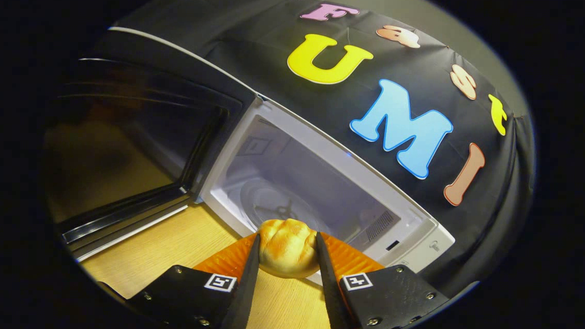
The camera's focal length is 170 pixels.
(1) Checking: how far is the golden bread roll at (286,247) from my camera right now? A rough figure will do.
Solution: In camera coordinates, the golden bread roll at (286,247) has a depth of 12 cm.
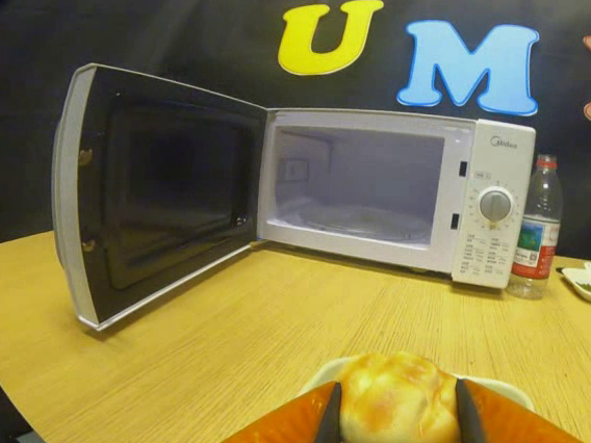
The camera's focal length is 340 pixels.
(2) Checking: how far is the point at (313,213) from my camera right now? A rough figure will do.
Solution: In camera coordinates, the point at (313,213) has a depth of 61 cm.
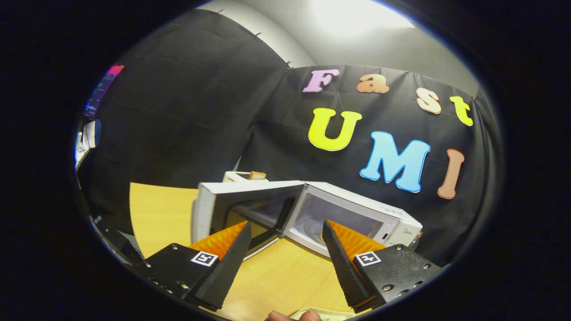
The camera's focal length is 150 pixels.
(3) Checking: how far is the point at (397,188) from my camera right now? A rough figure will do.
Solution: In camera coordinates, the point at (397,188) has a depth of 52 cm.
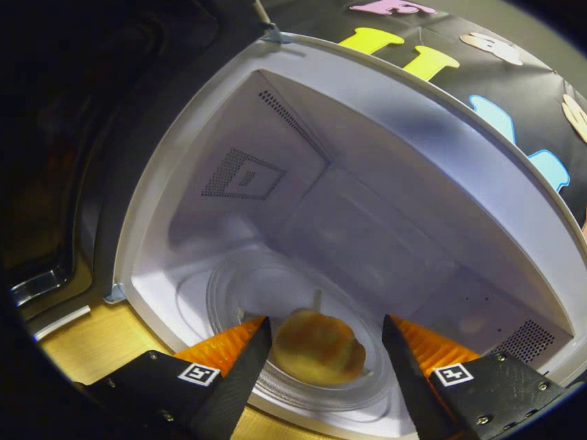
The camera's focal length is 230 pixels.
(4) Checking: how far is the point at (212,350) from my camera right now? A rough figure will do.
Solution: In camera coordinates, the point at (212,350) has a depth of 10 cm.
